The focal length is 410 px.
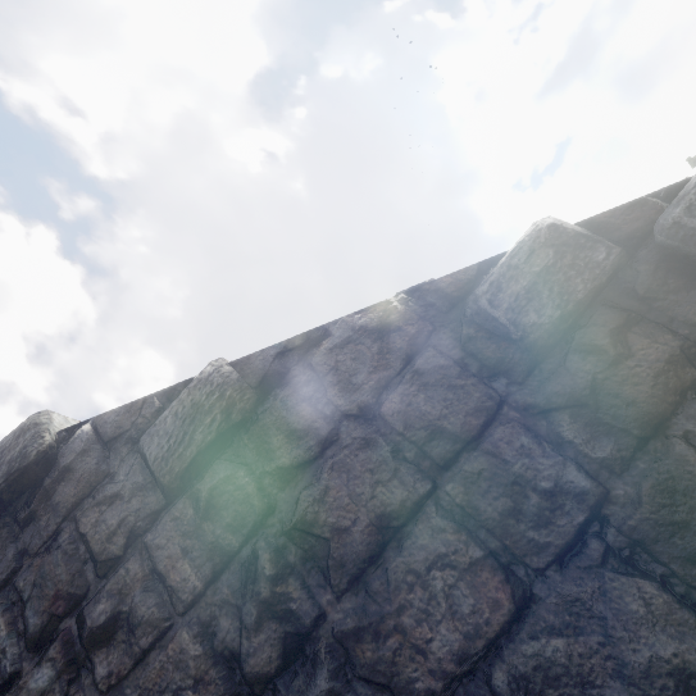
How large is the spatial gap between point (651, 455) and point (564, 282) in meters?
0.76

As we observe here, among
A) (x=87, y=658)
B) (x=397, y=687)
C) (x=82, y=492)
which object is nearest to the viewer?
(x=397, y=687)

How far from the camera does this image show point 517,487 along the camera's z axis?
1584 millimetres

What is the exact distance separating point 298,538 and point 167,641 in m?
0.73

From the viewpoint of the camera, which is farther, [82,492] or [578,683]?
[82,492]

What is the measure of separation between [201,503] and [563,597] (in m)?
1.60

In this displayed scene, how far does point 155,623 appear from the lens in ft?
6.22

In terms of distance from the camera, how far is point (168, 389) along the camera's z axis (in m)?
2.49

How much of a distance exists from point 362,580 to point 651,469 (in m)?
1.15

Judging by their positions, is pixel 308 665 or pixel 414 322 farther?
pixel 414 322

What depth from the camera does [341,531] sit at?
5.78ft

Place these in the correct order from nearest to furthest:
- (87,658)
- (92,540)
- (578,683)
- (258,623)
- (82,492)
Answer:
(578,683) < (258,623) < (87,658) < (92,540) < (82,492)

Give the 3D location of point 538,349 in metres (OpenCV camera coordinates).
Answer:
(0.82, 0.00, 1.74)

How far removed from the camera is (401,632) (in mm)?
1529

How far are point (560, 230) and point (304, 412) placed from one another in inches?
59.4

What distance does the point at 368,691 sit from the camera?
1493 millimetres

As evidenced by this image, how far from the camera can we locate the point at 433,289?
210cm

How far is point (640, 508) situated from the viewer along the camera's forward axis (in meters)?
1.42

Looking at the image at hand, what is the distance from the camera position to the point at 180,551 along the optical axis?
2.00 m

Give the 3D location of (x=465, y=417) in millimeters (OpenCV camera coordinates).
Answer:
(508, 297, 1768)

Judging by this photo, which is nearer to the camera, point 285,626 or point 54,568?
point 285,626

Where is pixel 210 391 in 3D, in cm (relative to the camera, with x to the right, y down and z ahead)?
(-76, 24, 228)

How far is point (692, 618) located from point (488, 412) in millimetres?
863
